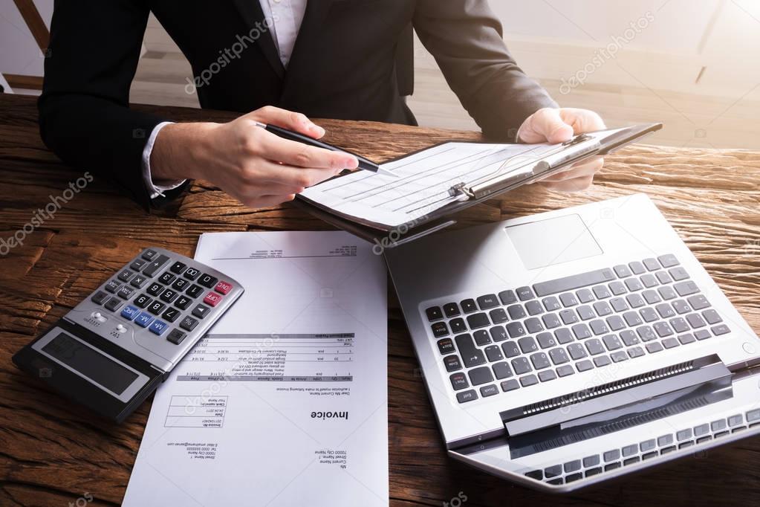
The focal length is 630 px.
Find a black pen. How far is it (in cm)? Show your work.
Position in the image: (320, 144)
Endpoints: (256, 122), (397, 176)
Apparent span = sqrt((397 - 256)^2 + (176 - 122)^2) = 151 px
Real span ≈ 16.1 cm
Distance from the camera = focal length * real span / apparent span = 630 * 16.1 / 151 = 67.2 cm
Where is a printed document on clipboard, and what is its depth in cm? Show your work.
Position in the image: (454, 178)
Endpoints: (307, 205), (660, 126)
Apparent span = sqrt((660 - 307)^2 + (205 - 126)^2) = 362 px
Real span ≈ 34.9 cm
Distance from the camera = focal length * real span / apparent span = 630 * 34.9 / 362 = 60.7 cm
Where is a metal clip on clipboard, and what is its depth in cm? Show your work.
Position in the image: (527, 169)
Endpoints: (452, 196), (599, 141)
Apparent span = sqrt((599 - 452)^2 + (196 - 141)^2) = 157 px
Real span ≈ 14.2 cm
Distance from the camera = focal length * real span / apparent span = 630 * 14.2 / 157 = 57.0 cm
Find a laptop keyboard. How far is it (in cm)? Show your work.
Position in the image: (569, 327)
Endpoints: (441, 352), (706, 299)
Apparent span = sqrt((706 - 441)^2 + (352 - 299)^2) = 270 px
Real span ≈ 25.4 cm
Distance from the camera = focal length * real span / apparent span = 630 * 25.4 / 270 = 59.3 cm
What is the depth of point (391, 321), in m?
0.635
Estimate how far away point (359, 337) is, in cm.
62.0
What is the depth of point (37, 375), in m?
0.589
